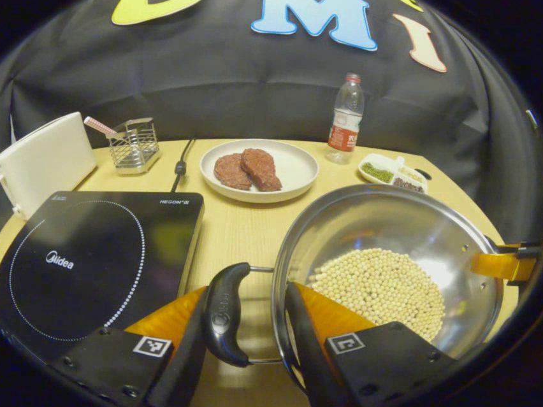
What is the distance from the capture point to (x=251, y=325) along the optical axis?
163mm

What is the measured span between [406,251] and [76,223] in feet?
1.38

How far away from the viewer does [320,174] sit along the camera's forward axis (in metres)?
0.39

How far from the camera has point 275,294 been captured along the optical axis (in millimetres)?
121

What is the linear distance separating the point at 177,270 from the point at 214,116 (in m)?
0.46

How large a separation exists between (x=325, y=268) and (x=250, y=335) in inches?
4.38

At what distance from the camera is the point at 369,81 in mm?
427

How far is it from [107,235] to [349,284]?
26.1 centimetres

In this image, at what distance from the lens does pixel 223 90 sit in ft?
1.40

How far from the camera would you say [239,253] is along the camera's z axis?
232 millimetres

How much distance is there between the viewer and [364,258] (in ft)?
0.71

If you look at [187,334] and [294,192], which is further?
[294,192]

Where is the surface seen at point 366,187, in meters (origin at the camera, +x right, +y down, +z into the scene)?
(0.107, -0.020, 0.211)

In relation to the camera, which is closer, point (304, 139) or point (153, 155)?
point (153, 155)

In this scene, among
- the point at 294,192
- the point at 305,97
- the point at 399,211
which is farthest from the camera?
the point at 305,97

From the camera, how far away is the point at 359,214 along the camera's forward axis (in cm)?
21.8

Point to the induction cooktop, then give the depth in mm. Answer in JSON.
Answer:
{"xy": [92, 261], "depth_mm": 129}

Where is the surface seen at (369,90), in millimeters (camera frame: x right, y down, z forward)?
(290, -355, 444)
